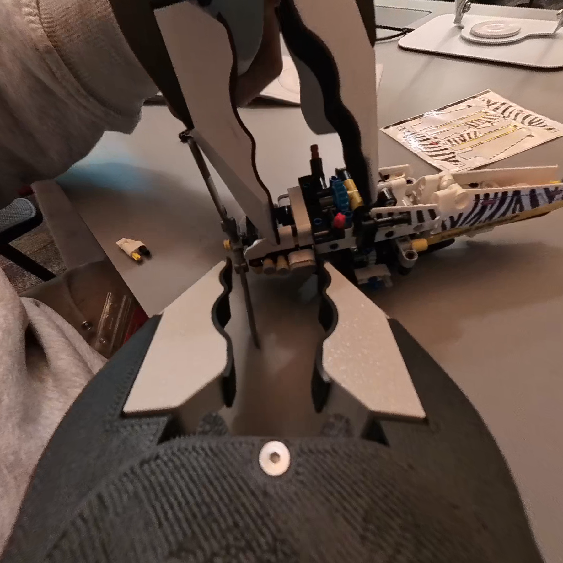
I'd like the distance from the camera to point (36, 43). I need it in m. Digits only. 0.169
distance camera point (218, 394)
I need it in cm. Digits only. 7.0
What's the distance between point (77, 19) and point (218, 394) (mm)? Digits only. 248
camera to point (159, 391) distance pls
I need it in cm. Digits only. 6.5
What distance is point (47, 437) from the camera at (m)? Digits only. 0.138
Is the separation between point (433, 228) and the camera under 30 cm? yes
